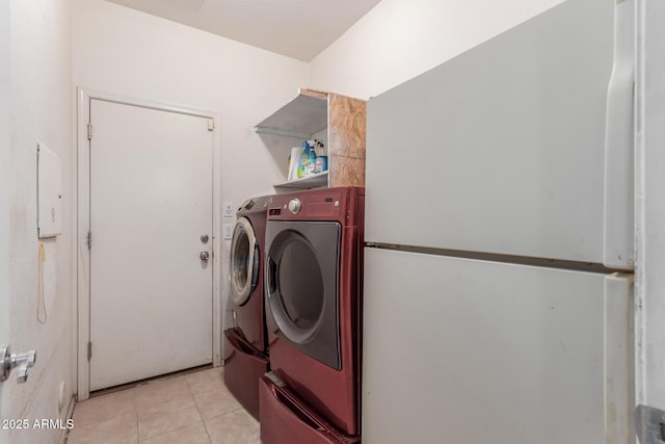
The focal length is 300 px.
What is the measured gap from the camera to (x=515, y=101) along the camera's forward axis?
0.62 m

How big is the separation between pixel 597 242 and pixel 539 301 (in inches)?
5.8

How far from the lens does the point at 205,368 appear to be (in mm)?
2471

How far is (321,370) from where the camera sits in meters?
1.18

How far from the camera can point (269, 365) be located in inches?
67.8

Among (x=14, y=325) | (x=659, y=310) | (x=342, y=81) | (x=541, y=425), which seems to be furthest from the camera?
(x=342, y=81)

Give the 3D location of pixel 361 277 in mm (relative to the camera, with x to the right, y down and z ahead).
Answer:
(105, 203, 1111)

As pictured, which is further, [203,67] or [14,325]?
[203,67]

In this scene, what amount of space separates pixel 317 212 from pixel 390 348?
577mm

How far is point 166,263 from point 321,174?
1.43 meters

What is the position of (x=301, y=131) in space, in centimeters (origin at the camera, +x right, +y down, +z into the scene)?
(-29, -87, 289)

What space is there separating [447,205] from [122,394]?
2.54 m

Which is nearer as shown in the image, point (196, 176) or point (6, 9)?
point (6, 9)

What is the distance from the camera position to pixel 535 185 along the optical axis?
59 cm

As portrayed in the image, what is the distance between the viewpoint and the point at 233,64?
8.63 ft

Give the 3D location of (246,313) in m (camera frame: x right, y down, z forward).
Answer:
(-0.56, 0.60, 1.98)

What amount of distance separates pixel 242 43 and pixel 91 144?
4.82ft

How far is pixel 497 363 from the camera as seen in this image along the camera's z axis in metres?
0.65

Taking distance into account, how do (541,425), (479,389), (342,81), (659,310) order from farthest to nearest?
(342,81) > (479,389) > (541,425) > (659,310)

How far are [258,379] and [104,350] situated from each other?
4.04ft

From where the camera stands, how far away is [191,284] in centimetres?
244

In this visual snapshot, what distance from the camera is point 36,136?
115cm
